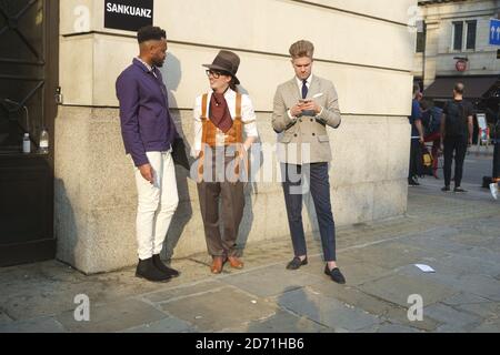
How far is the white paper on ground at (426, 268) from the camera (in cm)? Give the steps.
Opposite edges: (414, 265), (435, 271)
True span ~ 20.8 cm
Apparent span = sqrt((435 - 414)**2 + (271 - 265)**2) = 22 px
Focal length ~ 590 px
Distance from the camera = focal length * true span / apparent span = 590 * 20.8 / 22 = 557.8 cm
